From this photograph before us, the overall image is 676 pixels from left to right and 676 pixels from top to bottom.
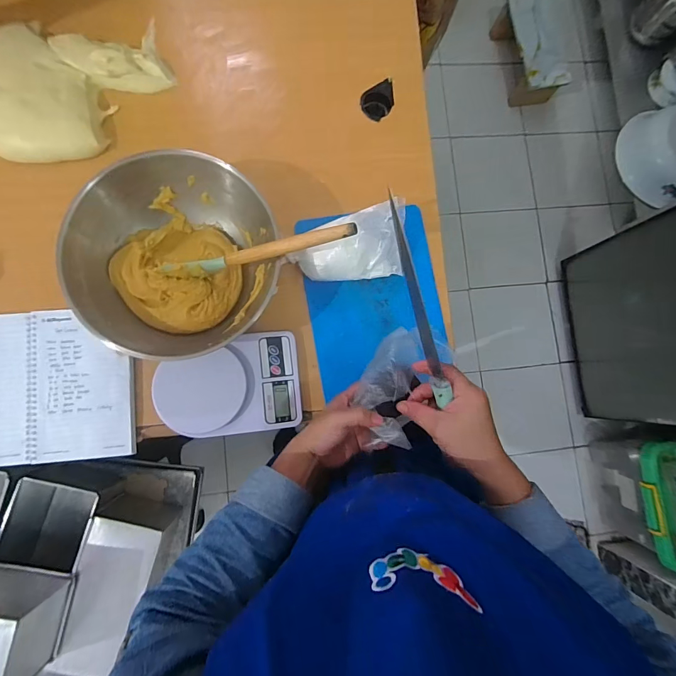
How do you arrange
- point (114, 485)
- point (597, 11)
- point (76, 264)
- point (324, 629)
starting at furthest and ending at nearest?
point (597, 11), point (114, 485), point (76, 264), point (324, 629)

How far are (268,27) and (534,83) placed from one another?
1.103 metres

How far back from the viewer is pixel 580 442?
1359 mm

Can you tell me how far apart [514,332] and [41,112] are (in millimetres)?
1340

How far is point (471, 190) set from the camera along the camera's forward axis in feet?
4.688

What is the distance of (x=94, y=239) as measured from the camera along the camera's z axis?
494 mm

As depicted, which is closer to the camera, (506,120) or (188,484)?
(188,484)

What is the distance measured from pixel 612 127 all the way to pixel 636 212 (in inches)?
13.54

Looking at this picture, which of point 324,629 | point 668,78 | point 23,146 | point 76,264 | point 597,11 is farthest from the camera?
point 597,11

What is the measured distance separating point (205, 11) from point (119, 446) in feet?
2.289

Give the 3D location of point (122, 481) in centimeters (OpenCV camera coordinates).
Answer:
(-41.9, 27.9, 73.7)

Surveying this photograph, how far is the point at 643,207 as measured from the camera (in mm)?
1310

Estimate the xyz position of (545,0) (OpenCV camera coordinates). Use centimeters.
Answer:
(70.4, -114.6, 129.0)

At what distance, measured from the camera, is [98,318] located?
48.2cm

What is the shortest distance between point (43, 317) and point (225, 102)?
42.8cm

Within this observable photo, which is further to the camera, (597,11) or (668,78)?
(597,11)

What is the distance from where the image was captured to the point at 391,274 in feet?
1.895

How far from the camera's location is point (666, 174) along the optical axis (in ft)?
4.003

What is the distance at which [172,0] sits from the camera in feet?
2.029

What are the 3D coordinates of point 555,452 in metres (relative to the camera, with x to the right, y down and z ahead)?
(0.819, 0.430, 1.432)

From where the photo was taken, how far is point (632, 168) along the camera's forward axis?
127.9 centimetres

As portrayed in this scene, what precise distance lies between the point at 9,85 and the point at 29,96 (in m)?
0.031

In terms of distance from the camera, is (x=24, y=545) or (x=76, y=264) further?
(x=24, y=545)
